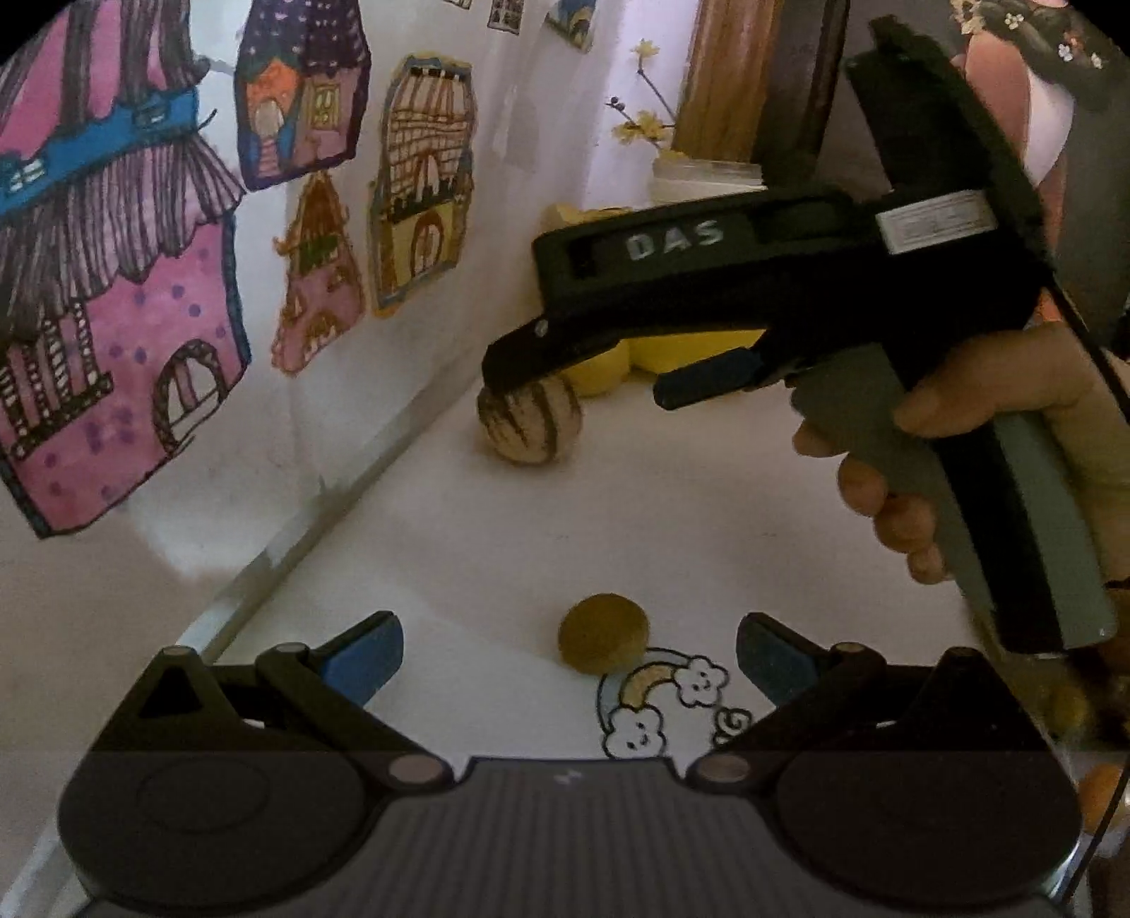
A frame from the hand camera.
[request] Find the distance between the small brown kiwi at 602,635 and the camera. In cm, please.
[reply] Roughly 16.4 cm from the viewpoint.
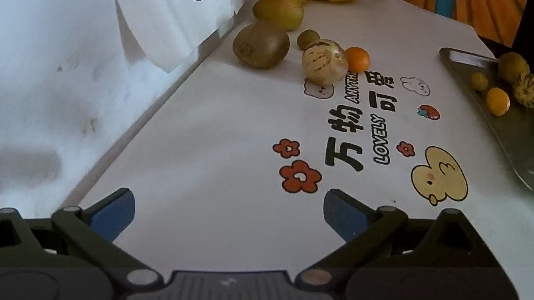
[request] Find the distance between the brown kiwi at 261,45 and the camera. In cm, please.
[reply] Roughly 29.8 cm from the viewpoint.
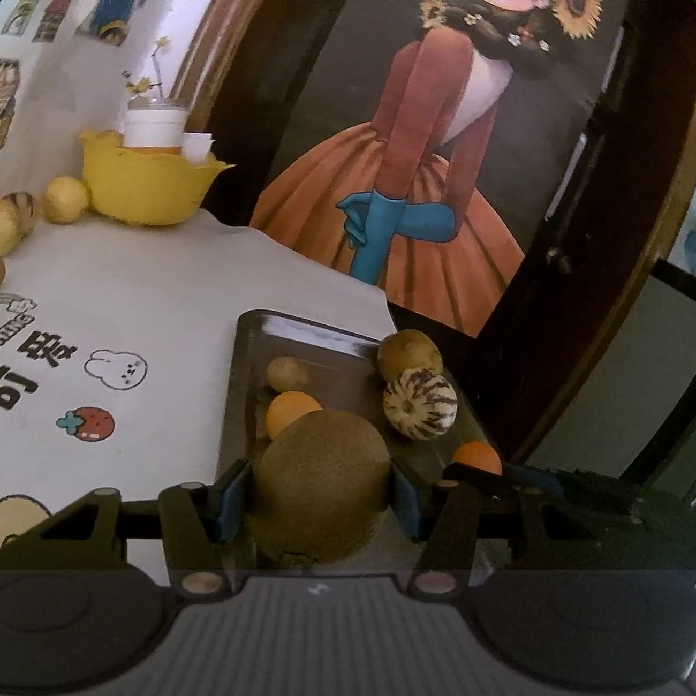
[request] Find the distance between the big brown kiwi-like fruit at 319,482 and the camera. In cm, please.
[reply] Roughly 13.0 cm from the viewpoint.
